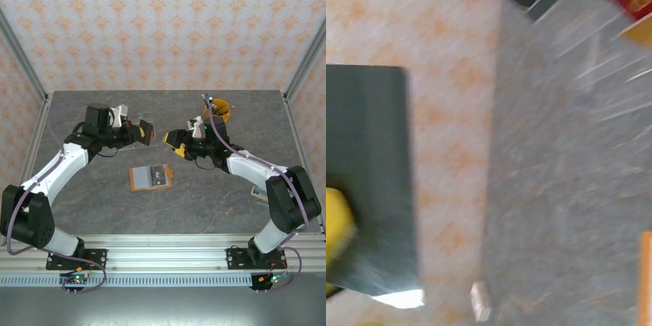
Let me know the depth of the thin dark card seen at (359, 181). In mm, please. Leave out the unit.
151
How far away does point (464, 170) sit from the point where this was shot, in mm? Leave out the unit.
702
Range to point (578, 265), in mm? Leave out the unit.
382
From the camera, how far is point (438, 176), in mm? Leave out the unit.
690
Which one is closer to the lens, point (433, 36) or point (348, 107), in this image?
point (348, 107)
which one is more distant point (629, 5) or point (620, 191)
point (620, 191)
How far is it from point (578, 265) over to the thin dark card seen at (359, 181), in mm? Leave out the unit.
282
